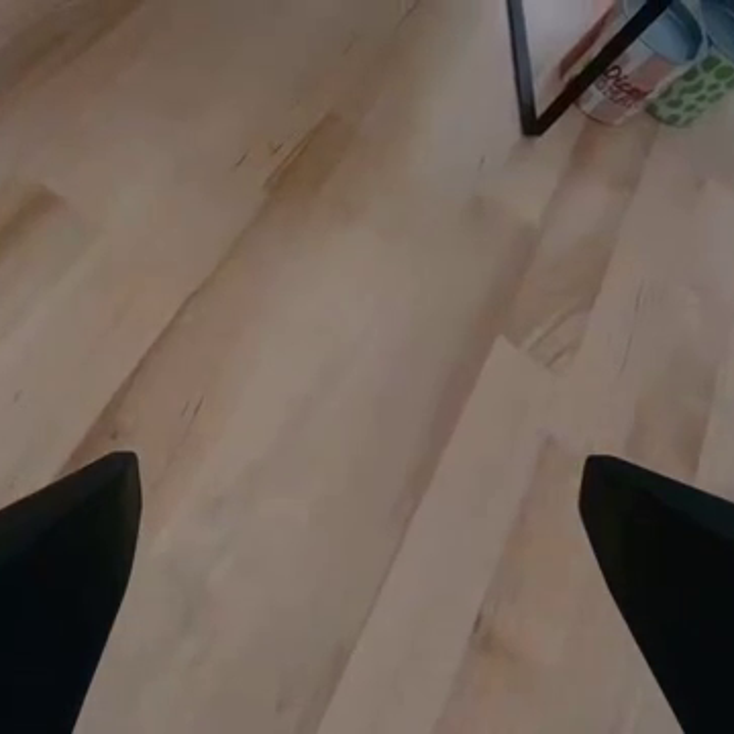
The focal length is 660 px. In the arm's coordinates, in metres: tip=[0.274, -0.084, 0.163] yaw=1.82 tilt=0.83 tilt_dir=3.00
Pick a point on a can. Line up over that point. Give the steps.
Can: at (667, 49)
Spot straight below the gripper: (175, 582)
Offset right in the picture ≈ 0.255 m
Offset up in the picture ≈ 0.305 m
Picture right, in the arm's axes = (cos(yaw), sin(yaw)) = (cos(1.82), sin(1.82)) = (-0.247, 0.969)
Picture up, in the arm's axes = (-sin(yaw), cos(yaw)) = (-0.969, -0.247)
Move = offset right × picture right + offset up × picture up = 0.255 × (-0.247, 0.969) + 0.305 × (-0.969, -0.247) = (-0.359, 0.172) m
Goal = tip + move = (0.274, -0.084) + (-0.359, 0.172) = (-0.085, 0.088) m
Distance to move = √((-0.359)² + 0.172²) = 0.398 m
Lined up before the move (within 0.02 m)? 0.398 ≥ 0.02, so no
